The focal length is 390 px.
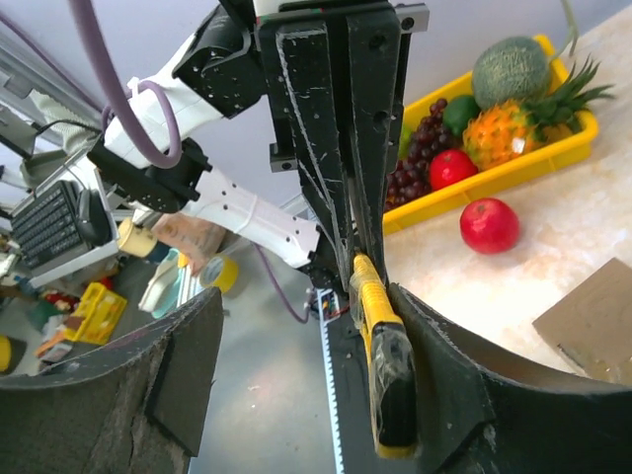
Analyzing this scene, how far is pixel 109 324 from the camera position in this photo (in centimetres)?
294.0

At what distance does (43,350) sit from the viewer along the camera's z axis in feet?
10.358

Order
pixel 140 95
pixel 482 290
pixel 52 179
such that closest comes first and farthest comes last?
pixel 140 95
pixel 482 290
pixel 52 179

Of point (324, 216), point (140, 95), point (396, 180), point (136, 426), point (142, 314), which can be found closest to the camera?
point (136, 426)

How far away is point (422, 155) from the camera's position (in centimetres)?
66.6

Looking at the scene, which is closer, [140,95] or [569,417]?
[569,417]

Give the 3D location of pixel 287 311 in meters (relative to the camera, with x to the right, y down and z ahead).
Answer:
(-0.056, 0.143, 0.779)

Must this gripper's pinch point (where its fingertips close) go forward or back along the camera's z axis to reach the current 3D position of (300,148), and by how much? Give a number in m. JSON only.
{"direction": "forward", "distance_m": 0.058}

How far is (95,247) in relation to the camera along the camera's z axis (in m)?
0.712

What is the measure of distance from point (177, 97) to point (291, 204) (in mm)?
632

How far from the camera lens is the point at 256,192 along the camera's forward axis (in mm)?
936

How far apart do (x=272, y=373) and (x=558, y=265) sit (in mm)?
506

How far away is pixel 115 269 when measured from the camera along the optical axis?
3380 mm

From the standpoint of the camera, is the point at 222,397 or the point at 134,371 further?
the point at 222,397

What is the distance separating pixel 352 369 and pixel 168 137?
43.5cm

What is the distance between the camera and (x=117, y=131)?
0.400 metres

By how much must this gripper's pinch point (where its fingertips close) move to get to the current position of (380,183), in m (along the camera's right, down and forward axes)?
(0.035, -0.047, 0.036)

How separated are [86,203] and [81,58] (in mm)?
249

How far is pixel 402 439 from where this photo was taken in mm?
93

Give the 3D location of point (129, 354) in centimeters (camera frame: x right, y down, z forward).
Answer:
(-4.0, 2.5, 8.3)

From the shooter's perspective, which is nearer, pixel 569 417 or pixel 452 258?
pixel 569 417

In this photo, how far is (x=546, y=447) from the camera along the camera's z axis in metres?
0.050

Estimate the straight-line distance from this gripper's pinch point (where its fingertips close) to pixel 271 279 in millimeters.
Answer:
722

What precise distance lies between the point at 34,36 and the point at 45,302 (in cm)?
366.0

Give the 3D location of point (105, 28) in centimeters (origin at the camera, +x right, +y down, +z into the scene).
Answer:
(-34.5, -34.7, 62.6)

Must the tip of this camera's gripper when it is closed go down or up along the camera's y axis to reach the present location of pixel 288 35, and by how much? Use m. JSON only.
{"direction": "up", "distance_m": 0.104}

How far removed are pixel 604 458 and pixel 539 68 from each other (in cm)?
65.6
